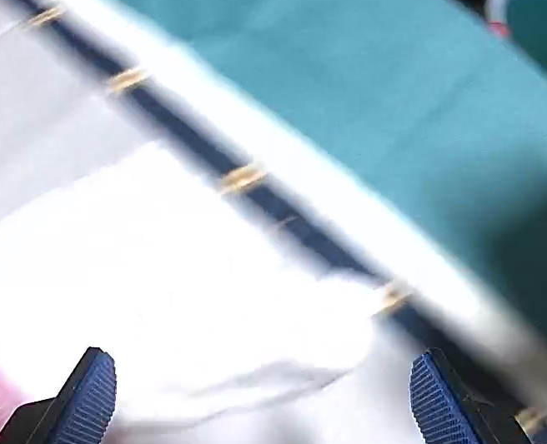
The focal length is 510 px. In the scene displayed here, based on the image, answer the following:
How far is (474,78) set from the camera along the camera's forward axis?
0.281 meters

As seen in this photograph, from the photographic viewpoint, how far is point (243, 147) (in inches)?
9.84

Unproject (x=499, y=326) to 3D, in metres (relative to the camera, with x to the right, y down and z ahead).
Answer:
(0.103, 0.048, 0.216)

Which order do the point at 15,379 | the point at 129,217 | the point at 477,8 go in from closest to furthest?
the point at 15,379 < the point at 129,217 < the point at 477,8

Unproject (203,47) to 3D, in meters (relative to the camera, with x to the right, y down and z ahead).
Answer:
(-0.040, -0.099, 0.278)

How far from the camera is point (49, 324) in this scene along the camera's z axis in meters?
0.205

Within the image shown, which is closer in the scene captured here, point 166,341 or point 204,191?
point 166,341

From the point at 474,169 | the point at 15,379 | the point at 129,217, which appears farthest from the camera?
the point at 474,169

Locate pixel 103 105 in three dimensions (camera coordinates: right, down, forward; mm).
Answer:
(-90, -62, 258)

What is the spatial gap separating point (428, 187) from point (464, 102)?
6.6 cm

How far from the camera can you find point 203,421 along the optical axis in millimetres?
192

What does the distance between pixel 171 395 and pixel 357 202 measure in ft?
0.398

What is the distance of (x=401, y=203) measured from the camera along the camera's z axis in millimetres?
241

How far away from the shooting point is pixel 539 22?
462 millimetres

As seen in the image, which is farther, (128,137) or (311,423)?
(128,137)

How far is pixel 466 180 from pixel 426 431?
0.173m

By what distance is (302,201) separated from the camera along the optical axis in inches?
9.38

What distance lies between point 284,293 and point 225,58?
0.138 meters

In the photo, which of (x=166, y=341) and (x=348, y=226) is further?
(x=348, y=226)

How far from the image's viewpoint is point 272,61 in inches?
10.88

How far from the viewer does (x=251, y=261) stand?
8.82 inches

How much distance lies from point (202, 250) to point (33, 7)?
0.212m

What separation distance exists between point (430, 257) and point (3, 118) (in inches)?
9.23
